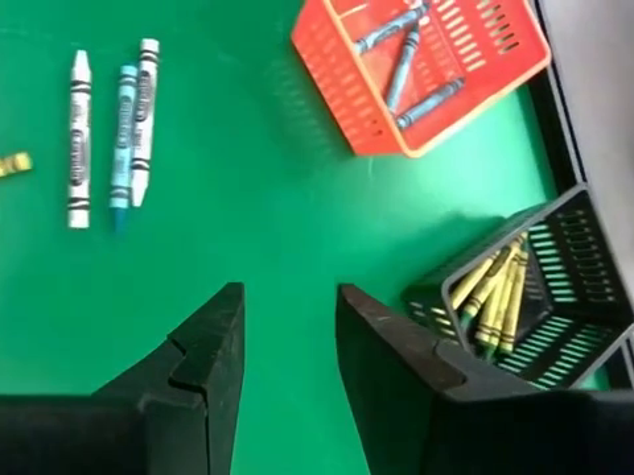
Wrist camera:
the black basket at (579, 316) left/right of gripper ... Right
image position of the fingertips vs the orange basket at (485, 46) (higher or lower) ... Lower
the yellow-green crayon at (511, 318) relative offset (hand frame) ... 7 inches right; 4 inches down; 7 inches forward
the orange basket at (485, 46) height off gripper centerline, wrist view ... 3 inches up
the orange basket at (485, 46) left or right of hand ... Right
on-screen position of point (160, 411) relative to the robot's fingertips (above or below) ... Below
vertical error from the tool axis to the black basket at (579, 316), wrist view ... 5 inches down
